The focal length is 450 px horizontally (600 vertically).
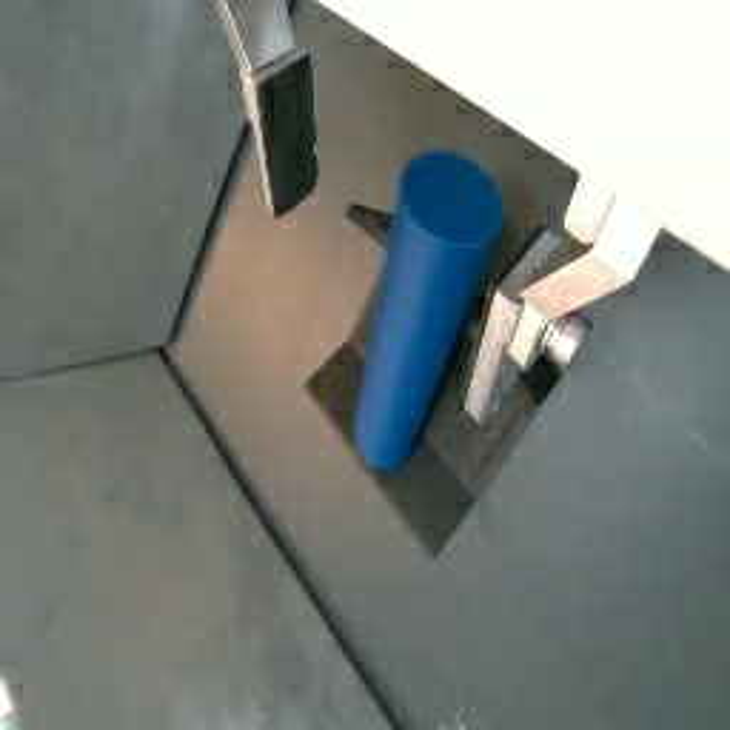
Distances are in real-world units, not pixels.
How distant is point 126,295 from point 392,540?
0.288 metres

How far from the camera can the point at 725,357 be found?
8.45 inches

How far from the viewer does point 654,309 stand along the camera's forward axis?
0.228 metres

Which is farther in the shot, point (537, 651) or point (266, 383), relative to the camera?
point (266, 383)

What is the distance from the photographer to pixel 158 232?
383 mm

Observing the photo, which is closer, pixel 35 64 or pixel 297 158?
pixel 297 158

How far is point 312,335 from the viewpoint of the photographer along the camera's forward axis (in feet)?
1.127

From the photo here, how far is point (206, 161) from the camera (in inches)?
14.21

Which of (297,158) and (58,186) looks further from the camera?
(58,186)

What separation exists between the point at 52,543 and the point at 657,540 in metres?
0.441

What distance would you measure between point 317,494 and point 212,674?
0.129m

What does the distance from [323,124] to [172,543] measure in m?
0.281

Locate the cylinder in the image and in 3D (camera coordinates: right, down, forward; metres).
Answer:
(423, 309), at (0.027, -0.017, 0.180)

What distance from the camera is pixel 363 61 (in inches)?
11.83

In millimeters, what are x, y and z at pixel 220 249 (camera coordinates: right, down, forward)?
(-118, -75, 386)

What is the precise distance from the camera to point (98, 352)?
1.395ft

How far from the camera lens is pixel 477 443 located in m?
0.276

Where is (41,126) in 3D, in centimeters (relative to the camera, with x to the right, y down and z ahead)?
(-24.4, -13.8, 34.1)
